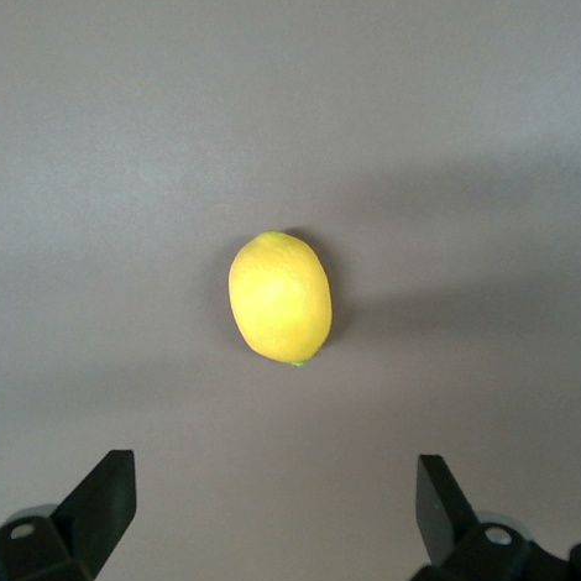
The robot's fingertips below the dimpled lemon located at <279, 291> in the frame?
yes

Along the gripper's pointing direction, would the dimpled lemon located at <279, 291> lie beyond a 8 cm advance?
yes

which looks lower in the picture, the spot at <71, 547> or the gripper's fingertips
the spot at <71, 547>

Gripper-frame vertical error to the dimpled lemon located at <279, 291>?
up by 5.6 cm

